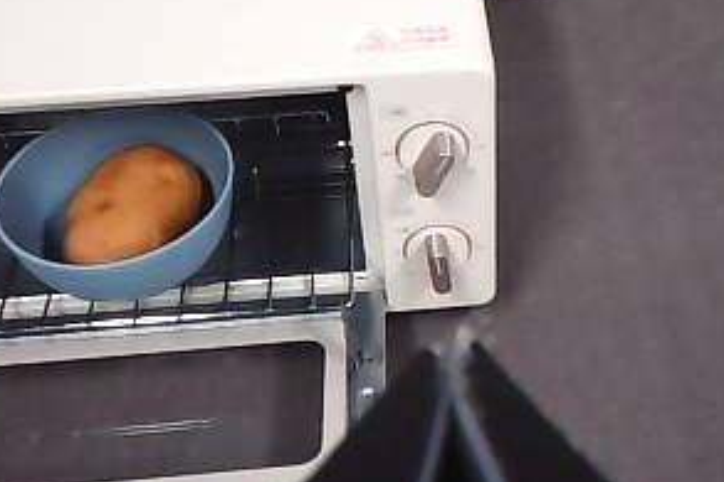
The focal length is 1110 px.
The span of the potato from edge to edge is 7 cm.
